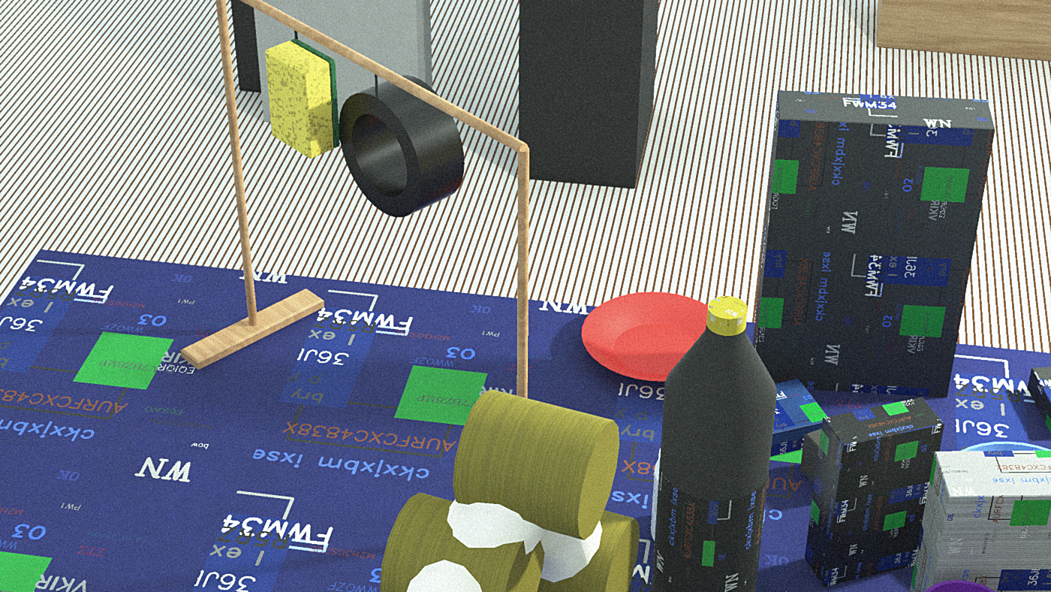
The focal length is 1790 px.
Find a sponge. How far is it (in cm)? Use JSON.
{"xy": [302, 98], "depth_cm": 153.2}
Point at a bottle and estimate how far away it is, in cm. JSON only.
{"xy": [714, 460], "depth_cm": 138.8}
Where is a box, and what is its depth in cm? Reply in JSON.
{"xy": [871, 490], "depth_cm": 150.1}
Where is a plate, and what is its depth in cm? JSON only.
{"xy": [644, 333], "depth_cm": 184.8}
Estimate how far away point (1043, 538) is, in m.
1.396
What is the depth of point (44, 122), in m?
3.534
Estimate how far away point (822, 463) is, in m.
1.507
